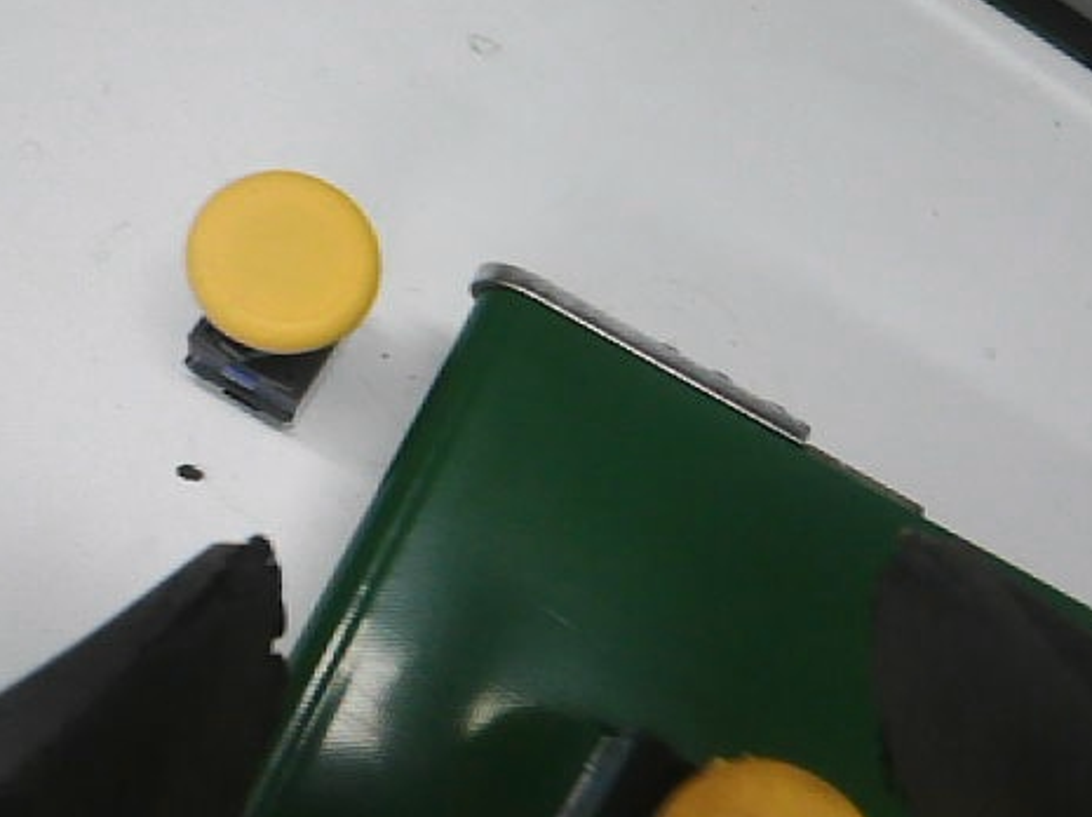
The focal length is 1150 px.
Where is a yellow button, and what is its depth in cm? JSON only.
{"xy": [282, 250], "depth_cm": 23.2}
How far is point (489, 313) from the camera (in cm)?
24.9
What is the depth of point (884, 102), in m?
0.375
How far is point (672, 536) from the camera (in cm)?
24.5
